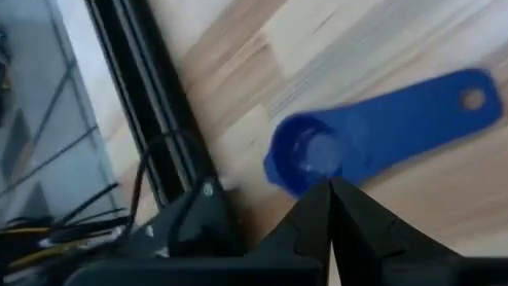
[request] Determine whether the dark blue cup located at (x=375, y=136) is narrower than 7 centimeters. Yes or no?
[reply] Yes
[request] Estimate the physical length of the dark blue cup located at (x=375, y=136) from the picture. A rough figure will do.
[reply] About 14 centimeters
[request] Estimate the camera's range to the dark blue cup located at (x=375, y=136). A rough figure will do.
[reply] About 17 centimeters
